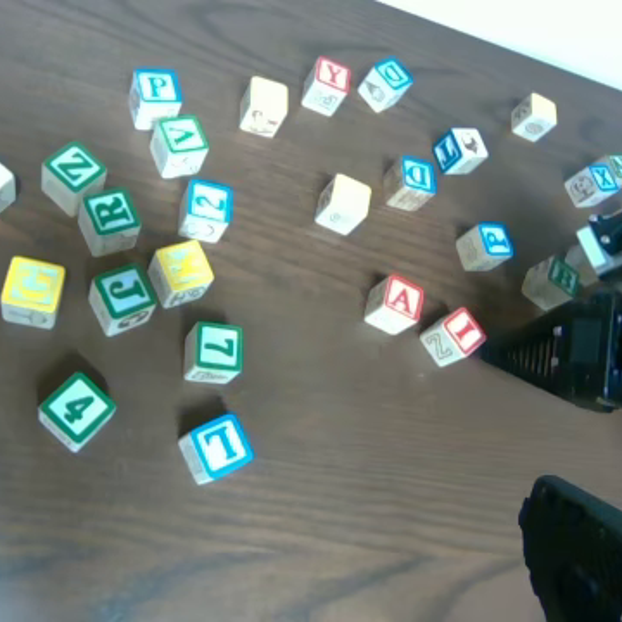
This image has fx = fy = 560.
fingertips to the cube at (33, 277) - 26.3 centimeters
the cream fish block at (344, 197) distance from fingertips - 35.7 centimeters
